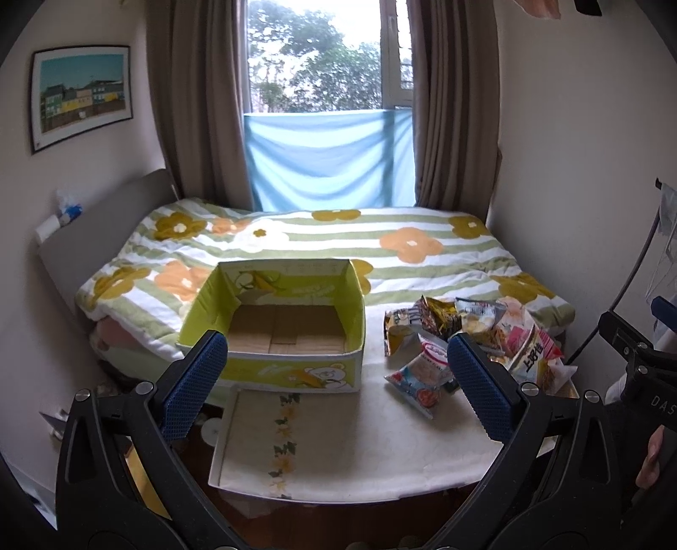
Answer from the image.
Input: Depth reading at the bed at (321, 245)?
Output: It's about 119.8cm away.
Input: How far are the bed at (321, 245) and the yellow box at (279, 325) from each other?
Output: 67.9cm or so.
Input: Find the depth of pixel (166, 148).
Output: I'd estimate 130.0cm.
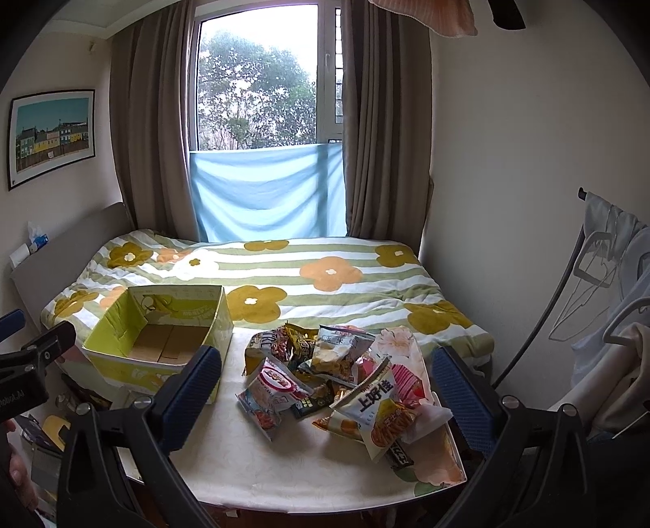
Input: Depth reading at the tabletop at (308, 459)?
Output: It's about 33.1cm away.
Input: How far are pixel (479, 233) and the tabletop at (308, 459) from each other?
Output: 105.2cm or so.
Input: Find the depth of pixel (380, 247).
Output: I'd estimate 142.4cm.
